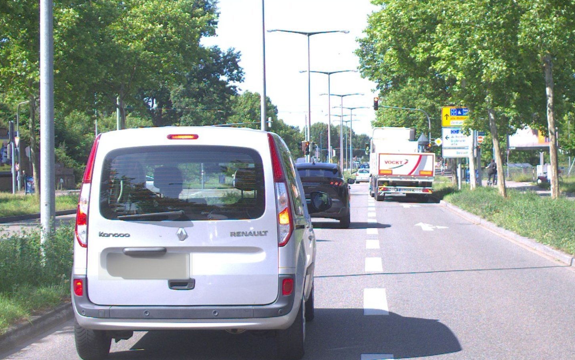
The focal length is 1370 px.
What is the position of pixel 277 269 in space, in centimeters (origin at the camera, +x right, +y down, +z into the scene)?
(-7, 61, 940)

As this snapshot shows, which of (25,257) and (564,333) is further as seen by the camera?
(25,257)

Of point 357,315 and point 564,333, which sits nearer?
point 564,333

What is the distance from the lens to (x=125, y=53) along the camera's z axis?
6773 centimetres

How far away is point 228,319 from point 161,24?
193 feet

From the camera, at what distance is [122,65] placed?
68973mm

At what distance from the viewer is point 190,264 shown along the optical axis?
9.40 meters

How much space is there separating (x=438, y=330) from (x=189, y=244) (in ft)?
12.6

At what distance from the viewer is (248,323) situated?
9344mm

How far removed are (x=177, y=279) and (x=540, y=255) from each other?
1504 centimetres

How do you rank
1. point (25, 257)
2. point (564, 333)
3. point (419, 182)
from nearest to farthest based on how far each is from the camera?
point (564, 333)
point (25, 257)
point (419, 182)

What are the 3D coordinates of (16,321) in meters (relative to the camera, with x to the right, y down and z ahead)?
(-2.30, 1.19, 11.61)

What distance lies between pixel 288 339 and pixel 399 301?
19.5 ft

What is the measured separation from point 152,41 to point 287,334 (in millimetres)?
59334

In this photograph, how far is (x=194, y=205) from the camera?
985 centimetres

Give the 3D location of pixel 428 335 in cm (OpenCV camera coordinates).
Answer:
(127, 138, 1225)

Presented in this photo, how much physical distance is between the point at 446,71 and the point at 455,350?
69.2 meters

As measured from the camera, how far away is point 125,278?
30.9 feet

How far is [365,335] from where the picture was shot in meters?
12.1

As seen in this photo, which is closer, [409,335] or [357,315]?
[409,335]

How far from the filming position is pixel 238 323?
30.5 feet

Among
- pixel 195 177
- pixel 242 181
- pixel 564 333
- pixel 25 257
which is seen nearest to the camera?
pixel 195 177

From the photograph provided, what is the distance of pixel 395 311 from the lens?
1426 centimetres
